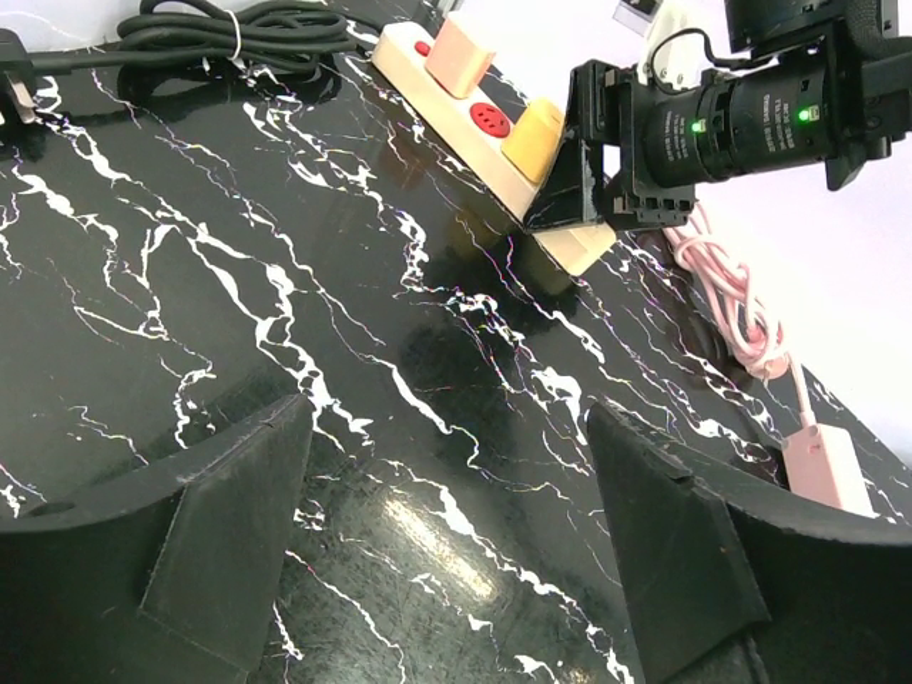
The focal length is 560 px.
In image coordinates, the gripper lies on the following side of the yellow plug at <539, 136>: left.
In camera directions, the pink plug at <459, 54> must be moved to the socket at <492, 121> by 2.6 cm right, 3.8 cm down and 3.0 cm forward.
